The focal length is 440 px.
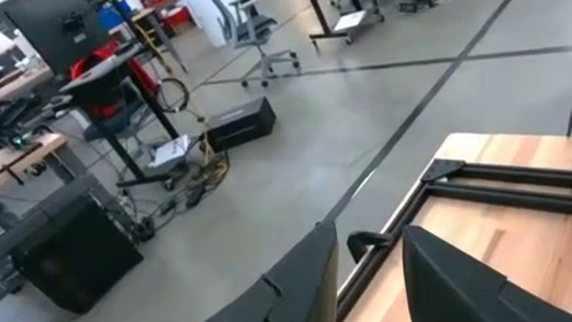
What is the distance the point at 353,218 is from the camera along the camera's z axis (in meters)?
2.185

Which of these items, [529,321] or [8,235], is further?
[8,235]

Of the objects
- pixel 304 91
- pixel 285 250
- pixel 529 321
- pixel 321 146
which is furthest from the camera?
pixel 304 91

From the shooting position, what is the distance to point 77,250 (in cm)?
257.0

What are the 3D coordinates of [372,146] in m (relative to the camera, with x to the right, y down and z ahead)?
(0.542, -0.087, 2.662)

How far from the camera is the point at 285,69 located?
4667 mm

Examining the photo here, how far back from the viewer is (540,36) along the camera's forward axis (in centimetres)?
283.1

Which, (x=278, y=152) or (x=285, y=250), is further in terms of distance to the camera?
(x=278, y=152)

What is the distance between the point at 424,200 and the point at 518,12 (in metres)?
3.243

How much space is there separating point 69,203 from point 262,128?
1444 mm

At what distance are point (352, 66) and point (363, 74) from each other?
282 millimetres

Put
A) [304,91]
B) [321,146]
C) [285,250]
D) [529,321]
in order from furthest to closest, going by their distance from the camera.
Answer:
[304,91], [321,146], [285,250], [529,321]

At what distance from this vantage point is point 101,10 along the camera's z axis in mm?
3330

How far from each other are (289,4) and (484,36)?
10.080ft

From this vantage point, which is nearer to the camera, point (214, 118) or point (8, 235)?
point (8, 235)

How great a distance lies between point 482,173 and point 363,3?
4562 millimetres

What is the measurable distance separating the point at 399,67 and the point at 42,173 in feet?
9.354

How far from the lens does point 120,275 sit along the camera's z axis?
2.740m

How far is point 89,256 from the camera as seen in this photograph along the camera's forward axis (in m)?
2.616

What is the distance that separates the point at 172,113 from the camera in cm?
390.4

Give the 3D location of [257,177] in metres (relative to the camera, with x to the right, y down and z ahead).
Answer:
(-0.187, 0.115, 3.013)

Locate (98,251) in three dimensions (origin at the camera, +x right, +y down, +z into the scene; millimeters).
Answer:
(-1084, 531, 2647)

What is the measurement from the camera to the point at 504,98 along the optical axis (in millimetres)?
2444
